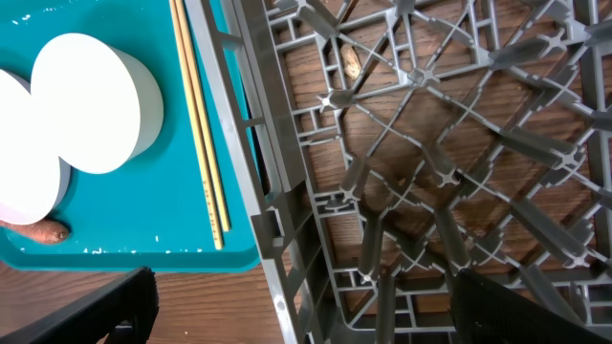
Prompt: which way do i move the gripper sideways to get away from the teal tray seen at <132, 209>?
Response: right

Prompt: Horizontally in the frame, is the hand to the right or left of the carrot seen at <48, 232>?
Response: right

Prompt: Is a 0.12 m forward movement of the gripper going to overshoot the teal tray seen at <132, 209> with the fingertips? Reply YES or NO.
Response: NO

